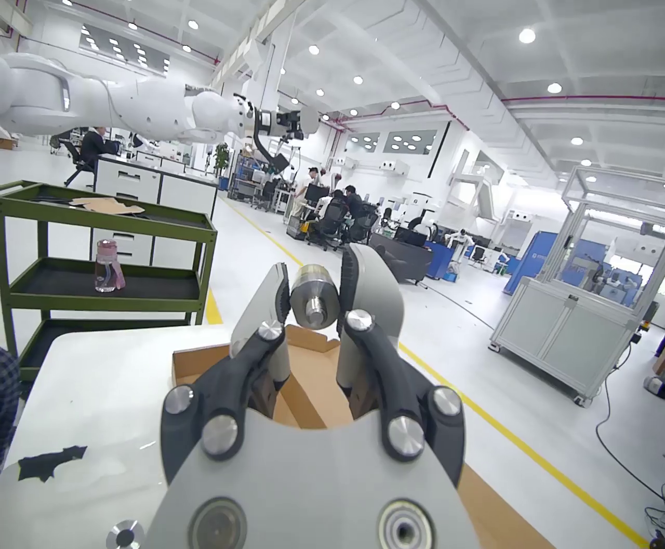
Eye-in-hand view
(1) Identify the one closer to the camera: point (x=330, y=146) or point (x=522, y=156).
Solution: point (x=522, y=156)
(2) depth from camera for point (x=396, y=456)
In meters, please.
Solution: 0.05 m
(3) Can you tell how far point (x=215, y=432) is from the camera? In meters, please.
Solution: 0.06 m
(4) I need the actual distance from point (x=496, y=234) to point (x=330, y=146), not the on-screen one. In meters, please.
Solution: 4.38 m
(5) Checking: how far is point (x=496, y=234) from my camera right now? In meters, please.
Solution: 5.44 m
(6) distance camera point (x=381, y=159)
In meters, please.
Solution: 5.61 m
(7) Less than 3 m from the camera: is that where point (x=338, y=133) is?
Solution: nope
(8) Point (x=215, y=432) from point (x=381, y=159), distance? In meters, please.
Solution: 6.23 m
